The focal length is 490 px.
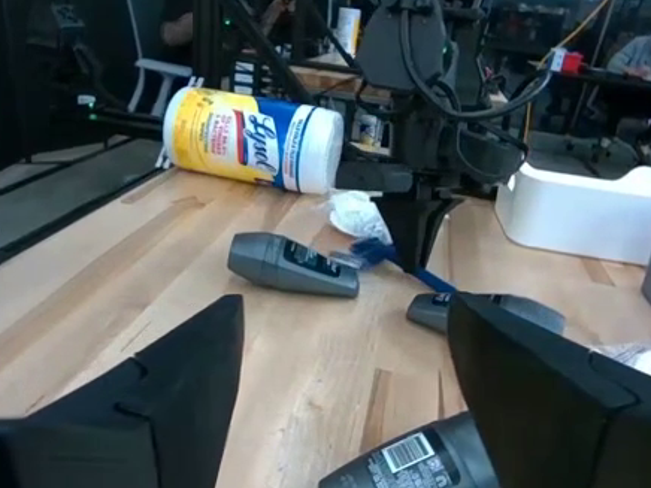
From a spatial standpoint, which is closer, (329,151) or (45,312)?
(45,312)

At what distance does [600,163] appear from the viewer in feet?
12.142

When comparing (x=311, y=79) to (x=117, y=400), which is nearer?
(x=117, y=400)

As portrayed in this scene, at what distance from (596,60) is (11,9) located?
3908mm

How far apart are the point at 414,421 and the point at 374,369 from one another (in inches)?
1.94

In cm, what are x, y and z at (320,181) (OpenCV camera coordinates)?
(-0.7, -7.7, 59.8)

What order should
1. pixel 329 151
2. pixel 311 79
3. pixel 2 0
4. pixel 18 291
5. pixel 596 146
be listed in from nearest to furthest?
pixel 18 291 → pixel 329 151 → pixel 311 79 → pixel 2 0 → pixel 596 146

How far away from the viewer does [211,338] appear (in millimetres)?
81

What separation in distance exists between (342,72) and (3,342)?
1.541 meters

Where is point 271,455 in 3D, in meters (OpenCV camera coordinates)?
(-0.030, 0.115, 0.265)

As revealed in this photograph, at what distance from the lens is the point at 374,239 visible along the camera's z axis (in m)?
0.484

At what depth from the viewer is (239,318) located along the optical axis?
0.099 meters

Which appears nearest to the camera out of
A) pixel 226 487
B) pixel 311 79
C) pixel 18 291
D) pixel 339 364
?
pixel 226 487

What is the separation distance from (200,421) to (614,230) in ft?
1.835

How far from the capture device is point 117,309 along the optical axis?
1.185 feet

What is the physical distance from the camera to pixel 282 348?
0.347 m

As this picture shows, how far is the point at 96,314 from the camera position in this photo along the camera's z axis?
35.3 centimetres

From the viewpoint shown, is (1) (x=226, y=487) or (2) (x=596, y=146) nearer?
(1) (x=226, y=487)

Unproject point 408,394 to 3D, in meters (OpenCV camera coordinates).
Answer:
(0.054, 0.098, 0.322)

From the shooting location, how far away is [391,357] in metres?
0.352

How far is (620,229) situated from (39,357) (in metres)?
0.552

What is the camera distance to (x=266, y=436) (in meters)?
0.276

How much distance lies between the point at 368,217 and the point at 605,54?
156.98 inches
